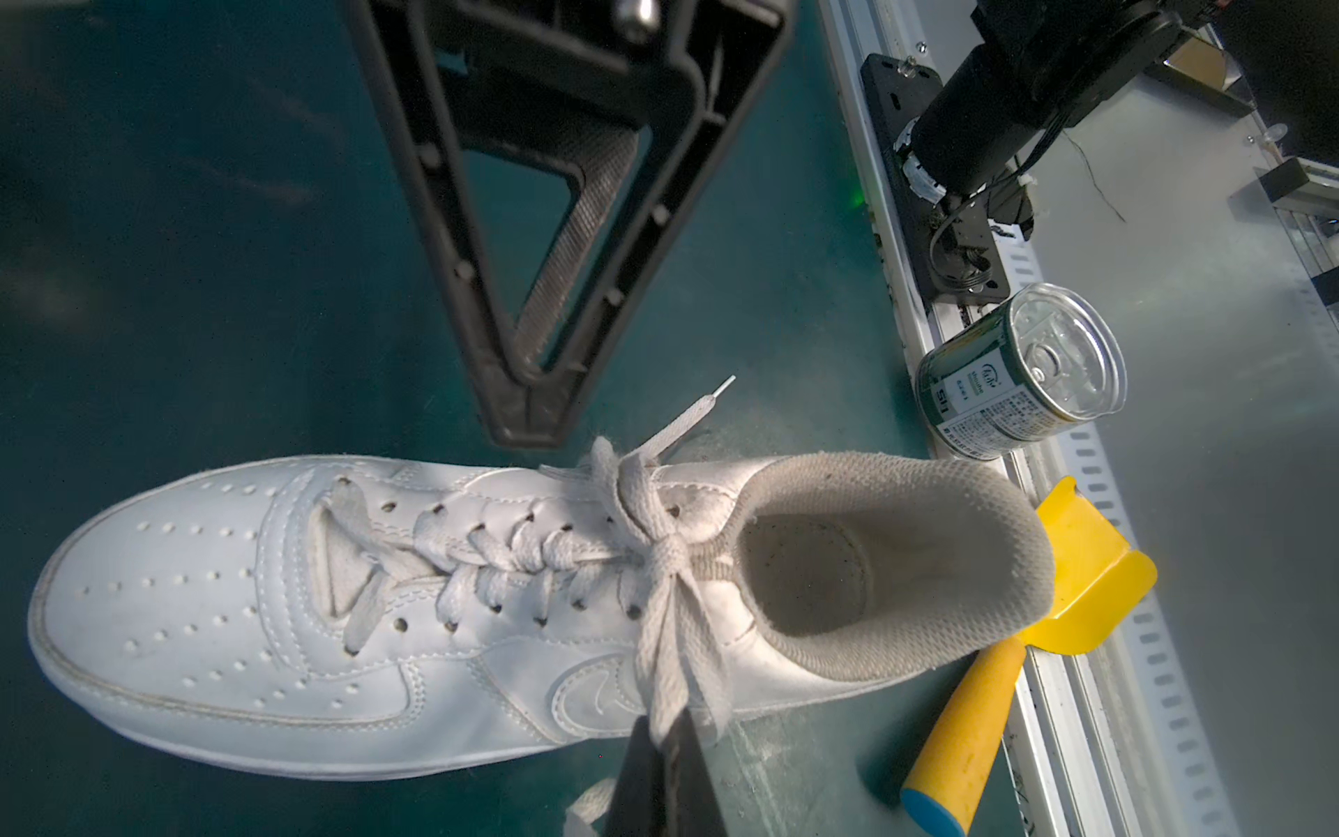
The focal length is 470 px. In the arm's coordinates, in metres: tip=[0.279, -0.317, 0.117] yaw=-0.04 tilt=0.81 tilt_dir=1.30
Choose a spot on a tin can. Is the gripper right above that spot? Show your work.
Tin can: at (1025, 376)
Going straight down, the gripper lands at: (624, 705)
Offset right in the picture ≈ 0.197 m
Offset up in the picture ≈ 0.125 m
Picture right, in the arm's axes = (cos(yaw), sin(yaw)) = (cos(-0.04), sin(-0.04)) = (0.999, -0.040)
Picture up, in the arm's axes = (-sin(yaw), cos(yaw)) = (0.040, 0.999)
Move = offset right × picture right + offset up × picture up = 0.197 × (0.999, -0.040) + 0.125 × (0.040, 0.999) = (0.202, 0.117) m
New position = tip + move = (0.279, -0.317) + (0.202, 0.117) = (0.481, -0.200) m
Length of the move = √(0.202² + 0.117²) = 0.233 m
Lined up (within 0.02 m)? 0.233 ≥ 0.02, so no
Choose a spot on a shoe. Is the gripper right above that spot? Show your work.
Shoe: at (318, 617)
Going straight down, the gripper lands at: (624, 705)
Offset right in the picture ≈ -0.079 m
Offset up in the picture ≈ 0.022 m
Picture right, in the arm's axes = (cos(yaw), sin(yaw)) = (cos(-0.04), sin(-0.04)) = (0.999, -0.040)
Picture up, in the arm's axes = (-sin(yaw), cos(yaw)) = (0.040, 0.999)
Move = offset right × picture right + offset up × picture up = -0.079 × (0.999, -0.040) + 0.022 × (0.040, 0.999) = (-0.078, 0.025) m
New position = tip + move = (0.279, -0.317) + (-0.078, 0.025) = (0.201, -0.292) m
Length of the move = √((-0.078)² + 0.025²) = 0.082 m
Lined up (within 0.02 m)? 0.082 ≥ 0.02, so no
